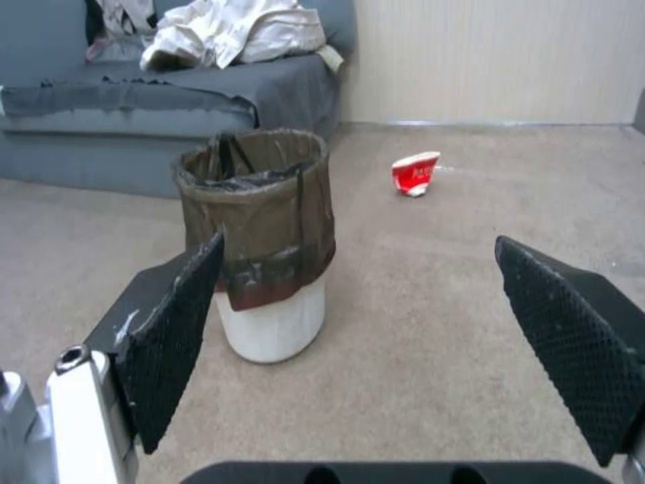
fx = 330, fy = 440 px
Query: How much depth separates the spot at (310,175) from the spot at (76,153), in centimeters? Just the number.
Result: 76.4
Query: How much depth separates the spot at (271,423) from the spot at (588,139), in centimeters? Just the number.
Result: 69.7
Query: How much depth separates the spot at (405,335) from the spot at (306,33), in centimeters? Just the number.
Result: 58.9
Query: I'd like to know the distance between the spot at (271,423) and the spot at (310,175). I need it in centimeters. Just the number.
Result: 27.0
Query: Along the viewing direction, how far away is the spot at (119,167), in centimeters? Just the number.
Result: 116.3
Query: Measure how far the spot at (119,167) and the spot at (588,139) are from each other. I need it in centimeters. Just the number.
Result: 166.0
